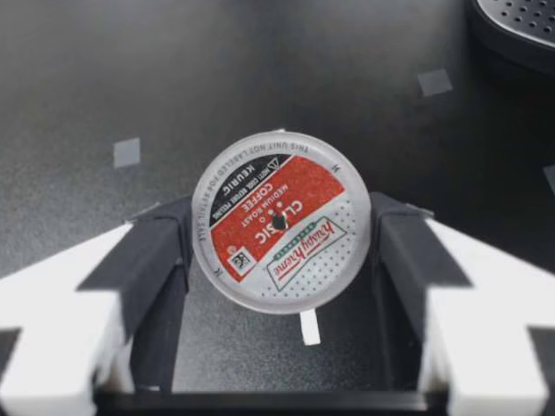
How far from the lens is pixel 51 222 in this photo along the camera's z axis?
380 millimetres

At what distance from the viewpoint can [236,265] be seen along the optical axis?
12.3cm

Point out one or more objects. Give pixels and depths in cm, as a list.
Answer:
- capsule (280, 223): 12.2 cm

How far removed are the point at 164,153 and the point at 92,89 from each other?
0.09 m

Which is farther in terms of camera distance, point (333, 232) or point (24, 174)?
point (24, 174)

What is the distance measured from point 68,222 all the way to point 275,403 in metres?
0.34

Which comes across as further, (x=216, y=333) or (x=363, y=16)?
(x=363, y=16)

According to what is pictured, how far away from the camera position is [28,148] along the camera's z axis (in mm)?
416

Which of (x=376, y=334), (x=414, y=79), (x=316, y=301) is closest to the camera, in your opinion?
(x=316, y=301)

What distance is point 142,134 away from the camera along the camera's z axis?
15.89 inches

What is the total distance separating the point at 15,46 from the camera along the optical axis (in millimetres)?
476

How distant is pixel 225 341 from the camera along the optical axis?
1.045 feet

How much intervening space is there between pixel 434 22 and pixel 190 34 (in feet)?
0.60

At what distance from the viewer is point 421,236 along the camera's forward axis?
0.298 ft

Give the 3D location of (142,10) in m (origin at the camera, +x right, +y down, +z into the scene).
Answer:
(-0.111, -0.164, 0.469)

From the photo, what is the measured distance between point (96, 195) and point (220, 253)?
284 mm

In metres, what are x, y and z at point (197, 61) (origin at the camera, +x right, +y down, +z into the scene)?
(-0.061, -0.111, 0.429)

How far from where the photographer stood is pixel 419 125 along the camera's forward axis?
366mm
